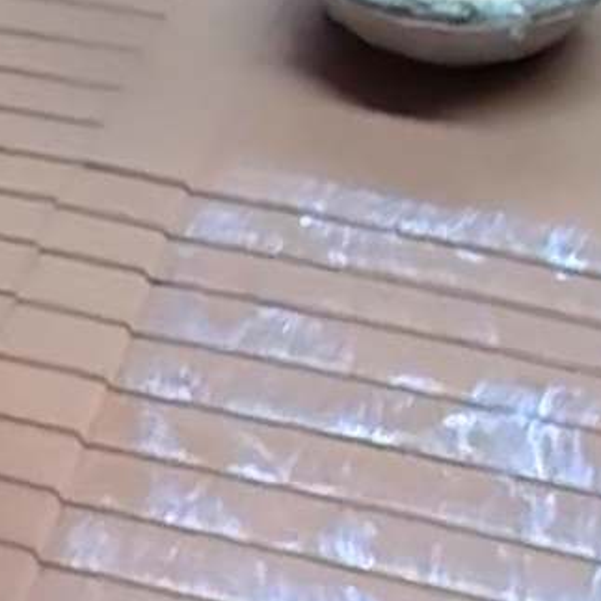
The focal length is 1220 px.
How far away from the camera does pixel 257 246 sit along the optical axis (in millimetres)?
578

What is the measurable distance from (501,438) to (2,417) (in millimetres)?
217

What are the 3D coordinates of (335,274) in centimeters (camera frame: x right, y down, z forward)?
(1.6, -1.2, 56.5)

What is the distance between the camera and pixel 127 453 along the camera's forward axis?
0.521 metres

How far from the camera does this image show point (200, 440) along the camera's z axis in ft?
1.706

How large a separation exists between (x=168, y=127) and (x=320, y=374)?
7.29 inches

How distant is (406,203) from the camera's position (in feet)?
1.917

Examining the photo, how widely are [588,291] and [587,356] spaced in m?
0.035

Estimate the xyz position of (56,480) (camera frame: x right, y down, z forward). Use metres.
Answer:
(-0.103, 0.076, 0.518)

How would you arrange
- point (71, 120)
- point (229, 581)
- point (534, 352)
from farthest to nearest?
point (71, 120), point (534, 352), point (229, 581)

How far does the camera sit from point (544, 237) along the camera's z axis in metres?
0.570

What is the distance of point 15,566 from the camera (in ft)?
1.633

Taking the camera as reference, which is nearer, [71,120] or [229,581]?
[229,581]

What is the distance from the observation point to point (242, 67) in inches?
26.70

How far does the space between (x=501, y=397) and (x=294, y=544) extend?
108 millimetres

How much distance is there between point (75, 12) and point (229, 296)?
244 millimetres

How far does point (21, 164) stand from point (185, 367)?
166 mm

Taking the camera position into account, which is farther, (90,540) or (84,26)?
(84,26)

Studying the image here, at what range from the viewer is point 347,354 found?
539 mm

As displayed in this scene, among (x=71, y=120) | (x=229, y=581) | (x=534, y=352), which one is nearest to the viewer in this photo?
(x=229, y=581)

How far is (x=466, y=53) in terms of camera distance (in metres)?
0.612

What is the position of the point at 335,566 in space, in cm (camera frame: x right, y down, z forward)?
(1.4, 10.5, 48.5)

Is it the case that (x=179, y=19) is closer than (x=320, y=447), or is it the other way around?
(x=320, y=447)
